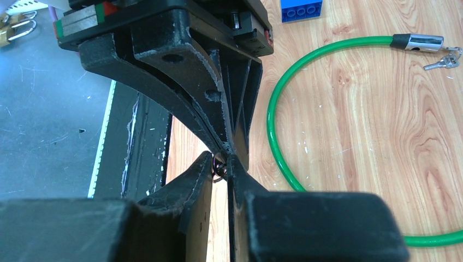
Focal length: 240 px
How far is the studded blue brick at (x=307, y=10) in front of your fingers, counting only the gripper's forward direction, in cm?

31.7 cm.

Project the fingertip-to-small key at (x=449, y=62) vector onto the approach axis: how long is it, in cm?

20.0 cm.

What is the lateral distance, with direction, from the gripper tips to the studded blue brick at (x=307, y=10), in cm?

13.5 cm right.

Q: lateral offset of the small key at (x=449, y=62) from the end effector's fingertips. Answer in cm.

31.2 cm right.

